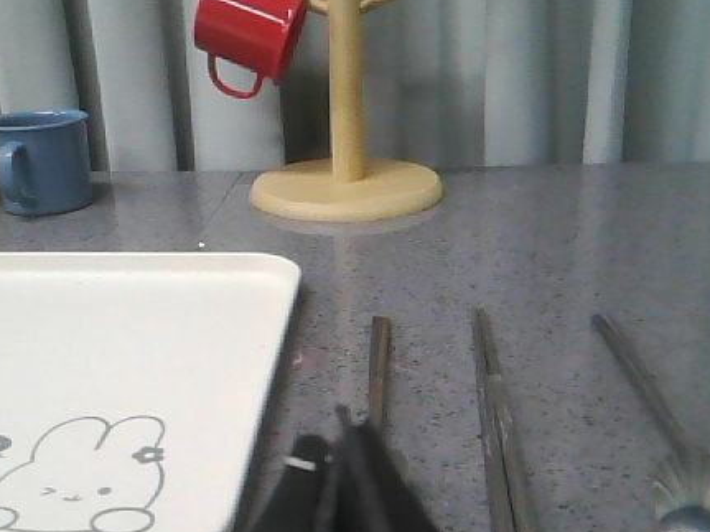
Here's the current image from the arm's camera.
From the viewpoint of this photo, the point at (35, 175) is 58.4 centimetres away.
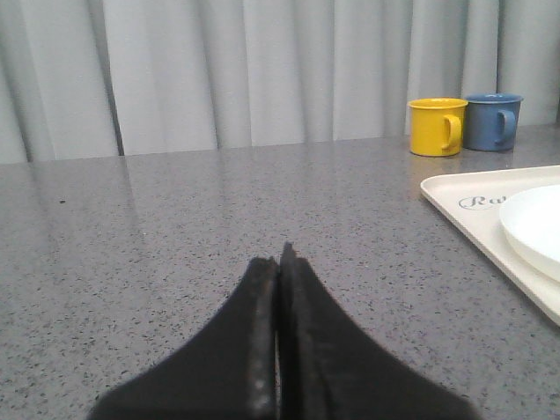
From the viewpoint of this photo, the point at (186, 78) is 65.7 centimetres away.
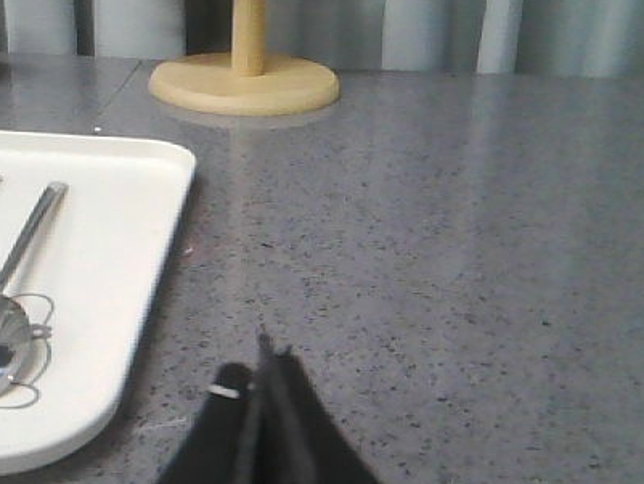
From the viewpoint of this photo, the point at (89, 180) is 42.0 centimetres away.
